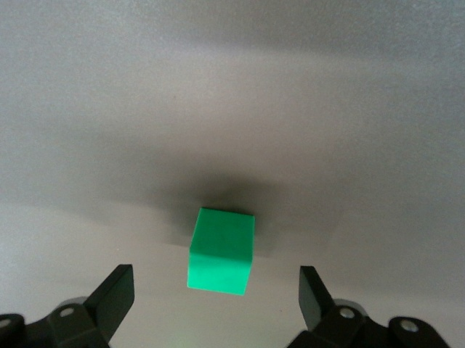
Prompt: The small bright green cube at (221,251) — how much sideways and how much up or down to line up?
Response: 4 millimetres to the right, 23 millimetres up

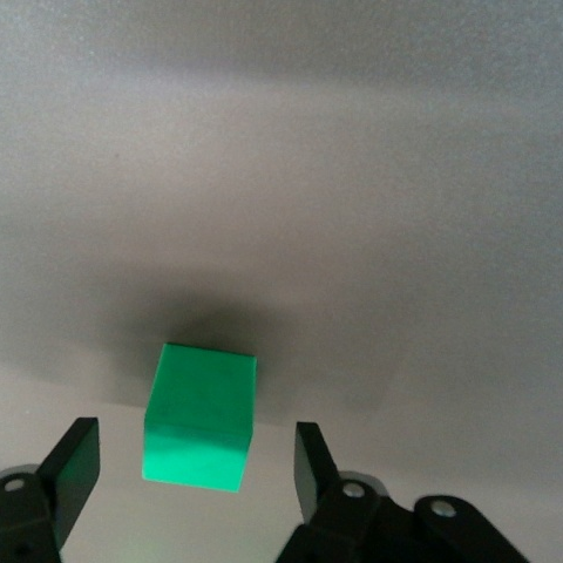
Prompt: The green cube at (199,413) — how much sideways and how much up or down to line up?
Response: 3 millimetres to the right, 22 millimetres up

